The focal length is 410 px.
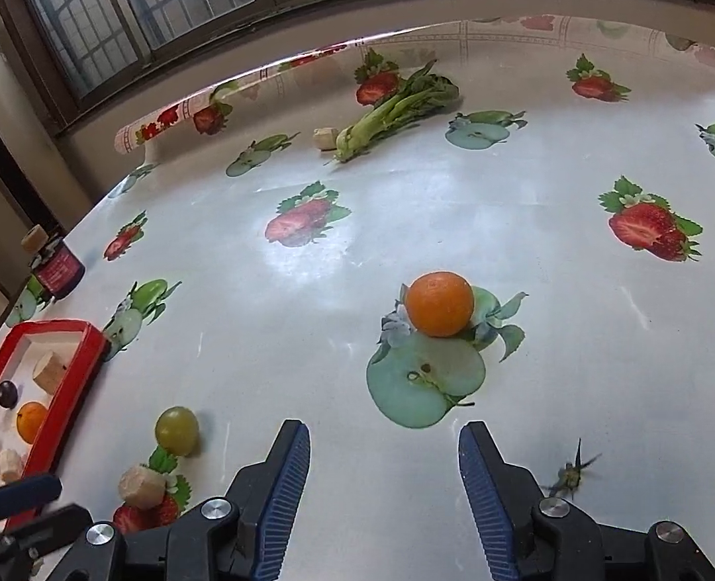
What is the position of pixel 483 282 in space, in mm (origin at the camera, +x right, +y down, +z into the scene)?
(74, -6, 232)

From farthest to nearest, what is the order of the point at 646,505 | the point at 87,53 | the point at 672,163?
the point at 87,53, the point at 672,163, the point at 646,505

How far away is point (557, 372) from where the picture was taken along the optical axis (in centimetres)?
17.9

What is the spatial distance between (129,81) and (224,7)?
1.890 feet

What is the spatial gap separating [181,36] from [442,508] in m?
1.794

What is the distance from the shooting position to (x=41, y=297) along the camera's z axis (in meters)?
0.403

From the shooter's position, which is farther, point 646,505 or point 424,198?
point 424,198

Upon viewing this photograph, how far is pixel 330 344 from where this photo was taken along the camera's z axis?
234mm

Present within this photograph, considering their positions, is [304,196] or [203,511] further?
[304,196]

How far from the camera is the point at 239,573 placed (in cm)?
6.1

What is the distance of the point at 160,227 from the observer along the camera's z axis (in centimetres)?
42.9

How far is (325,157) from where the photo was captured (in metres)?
0.412

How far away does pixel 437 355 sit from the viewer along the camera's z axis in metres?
0.208

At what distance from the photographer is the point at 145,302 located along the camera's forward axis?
0.331 m

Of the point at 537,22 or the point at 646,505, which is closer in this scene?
the point at 646,505

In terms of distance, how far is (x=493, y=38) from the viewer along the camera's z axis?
40.6 cm

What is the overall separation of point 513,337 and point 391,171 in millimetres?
202

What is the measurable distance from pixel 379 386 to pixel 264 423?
6.7 cm

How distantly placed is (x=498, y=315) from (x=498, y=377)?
39 millimetres

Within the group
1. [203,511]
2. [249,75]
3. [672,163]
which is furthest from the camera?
[249,75]

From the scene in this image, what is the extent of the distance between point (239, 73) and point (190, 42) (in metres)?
0.338

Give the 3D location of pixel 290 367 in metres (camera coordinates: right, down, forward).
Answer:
(-0.039, 0.044, 0.231)

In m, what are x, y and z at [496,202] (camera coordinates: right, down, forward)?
(0.100, -0.065, 0.280)
